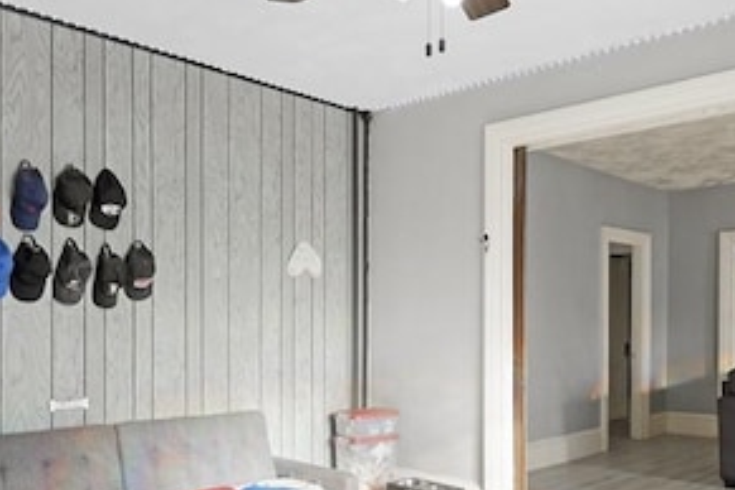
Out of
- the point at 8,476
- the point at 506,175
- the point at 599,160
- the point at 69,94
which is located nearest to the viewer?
the point at 8,476

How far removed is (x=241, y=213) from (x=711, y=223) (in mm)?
5671

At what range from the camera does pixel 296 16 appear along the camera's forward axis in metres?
3.54

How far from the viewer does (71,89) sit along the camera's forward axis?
146 inches

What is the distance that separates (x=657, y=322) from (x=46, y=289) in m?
6.46

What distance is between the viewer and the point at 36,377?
11.4ft

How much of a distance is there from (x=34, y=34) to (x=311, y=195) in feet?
5.94

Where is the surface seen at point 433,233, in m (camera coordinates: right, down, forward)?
(0.43, -0.06, 4.72)

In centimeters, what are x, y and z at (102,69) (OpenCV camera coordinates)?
(-131, -85, 382)

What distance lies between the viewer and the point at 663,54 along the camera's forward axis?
3.73 metres

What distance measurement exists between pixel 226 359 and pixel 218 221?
789 millimetres

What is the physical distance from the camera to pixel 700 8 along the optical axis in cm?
339

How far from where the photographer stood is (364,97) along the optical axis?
4812mm

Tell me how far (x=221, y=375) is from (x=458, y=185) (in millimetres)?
1835

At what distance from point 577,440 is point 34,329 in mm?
4721

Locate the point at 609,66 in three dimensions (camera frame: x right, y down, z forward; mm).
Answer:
(1285, -924, 3944)

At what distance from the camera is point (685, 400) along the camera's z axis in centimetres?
786

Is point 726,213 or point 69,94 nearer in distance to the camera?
point 69,94

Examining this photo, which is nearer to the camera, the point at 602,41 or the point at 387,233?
the point at 602,41

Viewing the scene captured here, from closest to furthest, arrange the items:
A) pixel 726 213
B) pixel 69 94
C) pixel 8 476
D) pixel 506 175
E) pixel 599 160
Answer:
1. pixel 8 476
2. pixel 69 94
3. pixel 506 175
4. pixel 599 160
5. pixel 726 213

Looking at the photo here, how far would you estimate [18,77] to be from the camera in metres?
3.54

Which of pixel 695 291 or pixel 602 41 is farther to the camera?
pixel 695 291

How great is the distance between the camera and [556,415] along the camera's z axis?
6258 millimetres
